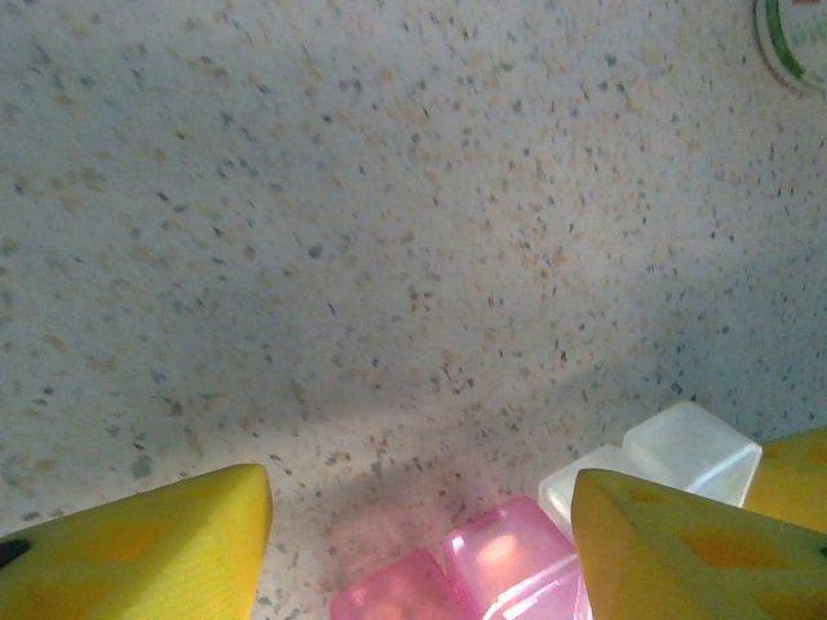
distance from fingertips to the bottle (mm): 191
